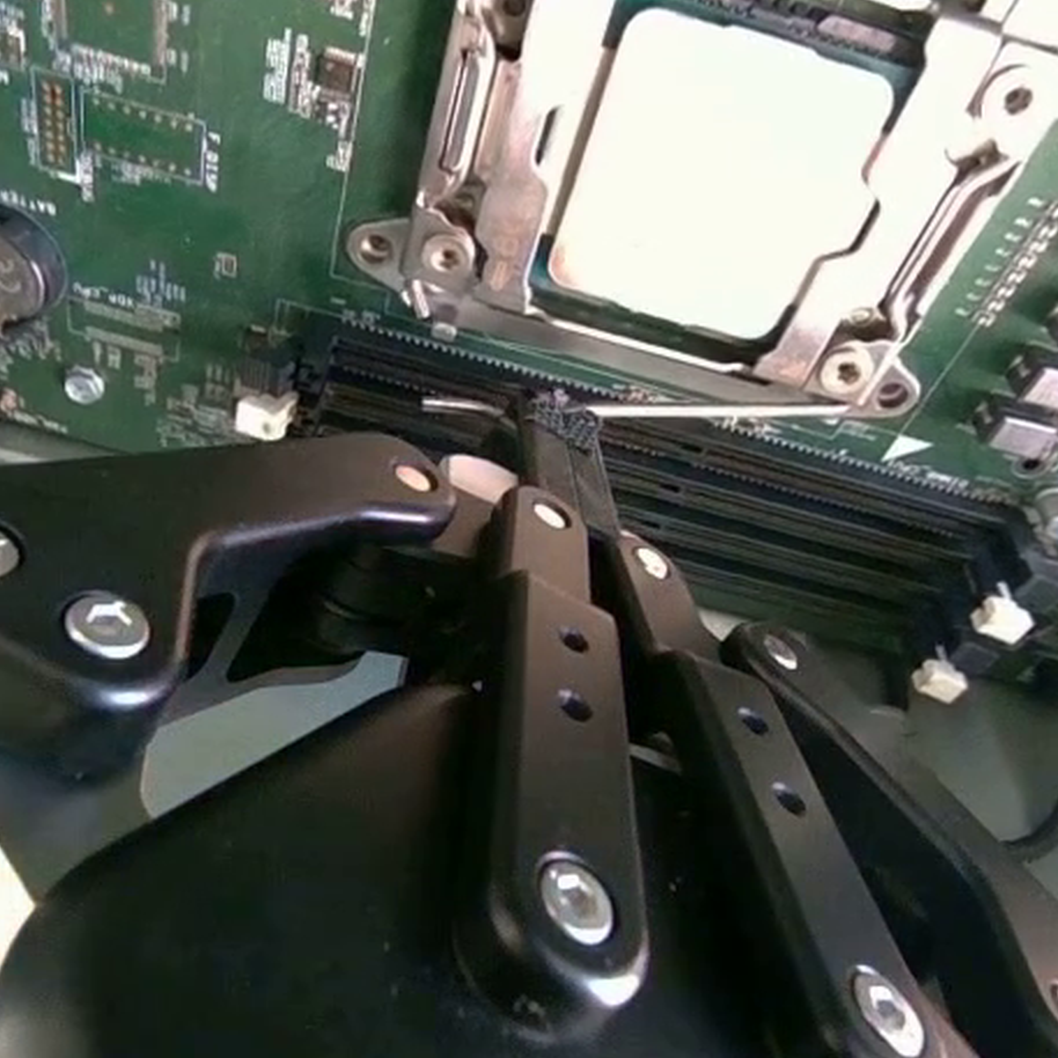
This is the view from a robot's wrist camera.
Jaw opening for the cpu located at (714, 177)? 4.3 cm.
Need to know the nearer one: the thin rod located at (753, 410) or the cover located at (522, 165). The cover.
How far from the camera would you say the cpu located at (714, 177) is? 13.3 cm.
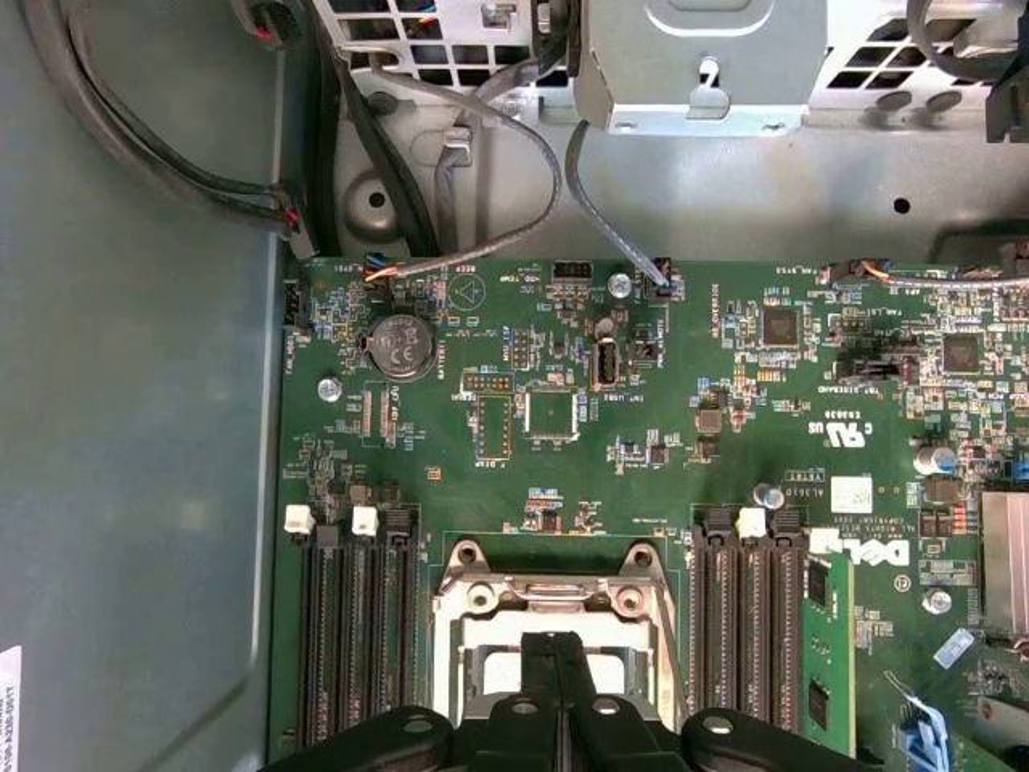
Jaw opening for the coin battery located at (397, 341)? 2.2 cm.
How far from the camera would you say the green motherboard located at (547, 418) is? 20.6 cm.
